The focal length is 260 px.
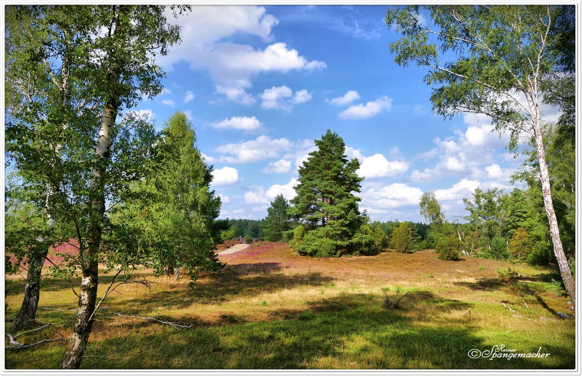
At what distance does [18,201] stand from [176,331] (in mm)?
6524

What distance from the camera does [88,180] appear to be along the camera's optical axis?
520 cm

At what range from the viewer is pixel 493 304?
12609 mm

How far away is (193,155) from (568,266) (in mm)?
21010

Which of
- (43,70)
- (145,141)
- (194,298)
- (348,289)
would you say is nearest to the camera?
(145,141)

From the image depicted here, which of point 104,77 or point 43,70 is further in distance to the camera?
point 43,70

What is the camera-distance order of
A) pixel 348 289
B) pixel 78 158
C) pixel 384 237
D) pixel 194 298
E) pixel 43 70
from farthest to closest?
pixel 384 237, pixel 348 289, pixel 194 298, pixel 43 70, pixel 78 158

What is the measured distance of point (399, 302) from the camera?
13.5 m

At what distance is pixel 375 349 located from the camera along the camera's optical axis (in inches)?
293

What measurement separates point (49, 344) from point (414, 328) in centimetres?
1147

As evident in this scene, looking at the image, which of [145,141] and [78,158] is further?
[145,141]

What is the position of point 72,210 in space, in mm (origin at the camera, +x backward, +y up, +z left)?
(-4691, -395, 3865)

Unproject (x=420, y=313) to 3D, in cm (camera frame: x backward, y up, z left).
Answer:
(-1147, -544, -562)

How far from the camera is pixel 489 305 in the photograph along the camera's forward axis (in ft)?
40.9

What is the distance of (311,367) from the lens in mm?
6477

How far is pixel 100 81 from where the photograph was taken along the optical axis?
554 cm

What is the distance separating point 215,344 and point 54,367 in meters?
3.69

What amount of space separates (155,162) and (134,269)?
2.30 m

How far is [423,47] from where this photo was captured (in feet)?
39.8

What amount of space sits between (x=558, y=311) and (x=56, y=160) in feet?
55.9

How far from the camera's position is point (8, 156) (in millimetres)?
4641

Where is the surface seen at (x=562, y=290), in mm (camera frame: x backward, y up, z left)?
(-12258, -4740, -12568)

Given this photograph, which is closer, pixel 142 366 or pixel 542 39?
pixel 142 366
